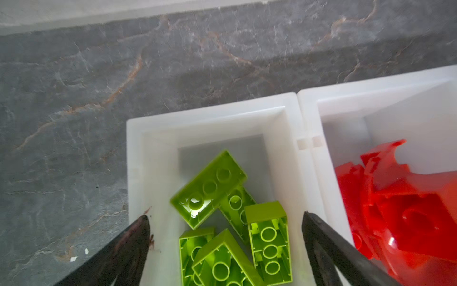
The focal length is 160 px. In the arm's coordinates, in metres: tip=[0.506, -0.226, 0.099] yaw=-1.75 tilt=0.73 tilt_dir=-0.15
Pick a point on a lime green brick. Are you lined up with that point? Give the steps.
Lime green brick: pixel (196, 201)
Going straight down, the gripper lands at: (228, 211)
Error right in the picture ≈ -0.026 m
Error up in the picture ≈ 0.010 m
Picture right, in the arm's axes = (cos(yaw), sin(yaw)) = (cos(-1.75), sin(-1.75)) = (-0.178, -0.984)
Picture up, in the arm's axes = (-sin(yaw), cos(yaw)) = (0.984, -0.178)
Move = error right * picture right + error up * picture up = -0.026 * (-0.178, -0.984) + 0.010 * (0.984, -0.178) = (0.014, 0.024) m
Target = tip + move = (0.506, -0.226) + (0.014, 0.024) = (0.520, -0.202) m
Distance to move = sqrt(0.014^2 + 0.024^2) = 0.028 m
Lined up (within 0.02 m)? 0.028 >= 0.02, so no
